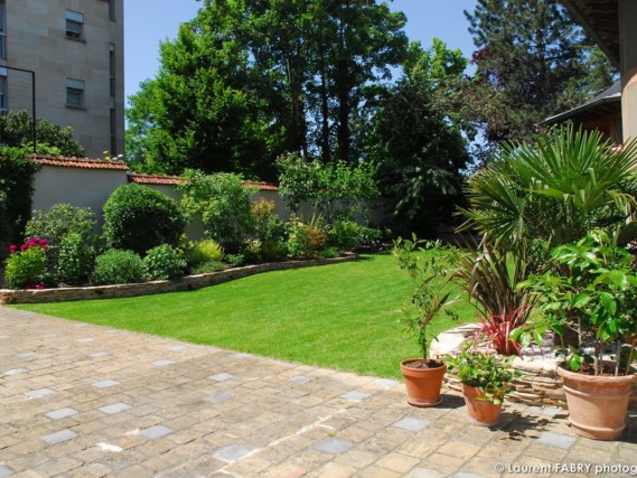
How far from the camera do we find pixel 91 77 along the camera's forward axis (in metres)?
25.7

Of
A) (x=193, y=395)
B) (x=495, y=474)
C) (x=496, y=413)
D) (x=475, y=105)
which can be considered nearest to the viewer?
(x=495, y=474)

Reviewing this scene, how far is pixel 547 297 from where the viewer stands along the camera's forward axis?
4.28m

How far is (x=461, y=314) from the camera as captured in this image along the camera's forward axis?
9081mm

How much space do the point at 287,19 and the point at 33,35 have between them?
11204 millimetres

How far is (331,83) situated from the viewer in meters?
26.7

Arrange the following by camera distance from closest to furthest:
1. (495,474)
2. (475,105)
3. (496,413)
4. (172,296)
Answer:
(495,474)
(496,413)
(172,296)
(475,105)

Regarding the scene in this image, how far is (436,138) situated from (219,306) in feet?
50.0

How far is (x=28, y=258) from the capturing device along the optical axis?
11.4m

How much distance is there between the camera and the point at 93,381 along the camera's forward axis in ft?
19.2

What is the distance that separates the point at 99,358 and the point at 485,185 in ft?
16.8

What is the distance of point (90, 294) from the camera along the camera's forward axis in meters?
11.7

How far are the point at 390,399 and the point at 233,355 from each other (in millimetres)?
2490

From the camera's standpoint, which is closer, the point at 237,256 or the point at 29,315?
the point at 29,315

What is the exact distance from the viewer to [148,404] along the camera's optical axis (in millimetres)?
5067

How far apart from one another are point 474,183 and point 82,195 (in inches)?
443

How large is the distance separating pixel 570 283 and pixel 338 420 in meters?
2.22

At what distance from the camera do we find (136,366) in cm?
642

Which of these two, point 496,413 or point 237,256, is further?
point 237,256

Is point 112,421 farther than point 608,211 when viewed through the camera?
No

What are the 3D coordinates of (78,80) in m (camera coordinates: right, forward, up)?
(-11.26, 25.23, 7.47)

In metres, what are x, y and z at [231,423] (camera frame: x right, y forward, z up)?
(-0.74, 4.57, -1.58)

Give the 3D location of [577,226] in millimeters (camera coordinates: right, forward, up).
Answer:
(2529, 5225, 120)
